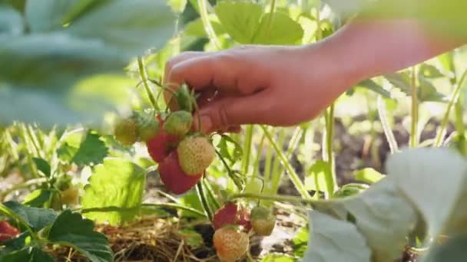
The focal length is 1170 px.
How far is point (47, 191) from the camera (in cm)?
104.7
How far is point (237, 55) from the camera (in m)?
0.791
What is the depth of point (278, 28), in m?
1.038
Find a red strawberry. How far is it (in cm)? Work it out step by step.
Position in the image: (160, 144)
Edge pixels: (156, 161), (163, 120)
Span in pixels = √((163 - 156)² + (161 - 120)²) = 42 px
Real span ≈ 2.8 cm
Distance = focal length × real span / span in pixels = 1170 × 2.8 / 42 = 78.0 cm
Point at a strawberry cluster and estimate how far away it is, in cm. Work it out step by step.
Position in the image: (170, 143)
Edge pixels: (136, 112), (201, 176)
Span in pixels = √((201 - 136)² + (176 - 112)²) = 91 px
Real span ≈ 6.1 cm
Distance = focal length × real span / span in pixels = 1170 × 6.1 / 91 = 78.4 cm
